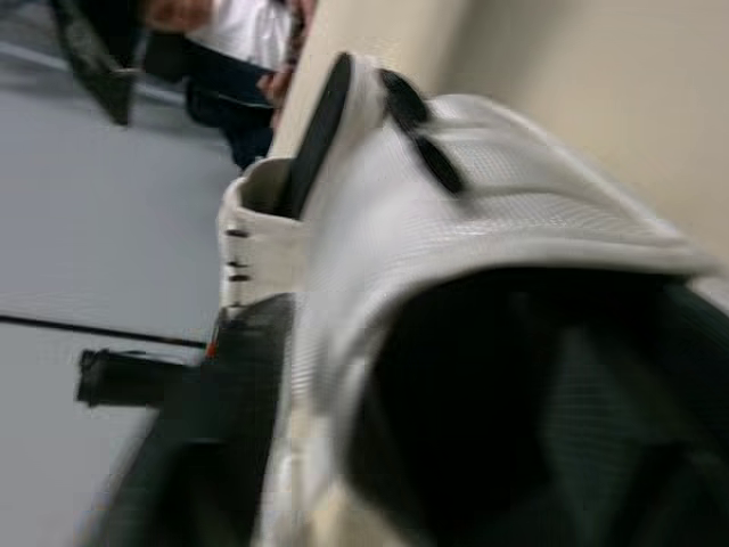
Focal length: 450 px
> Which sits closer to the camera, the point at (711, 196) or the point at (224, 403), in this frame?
the point at (224, 403)
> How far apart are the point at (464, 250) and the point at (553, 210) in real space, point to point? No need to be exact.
about 2 cm
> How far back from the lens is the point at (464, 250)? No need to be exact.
about 8 cm
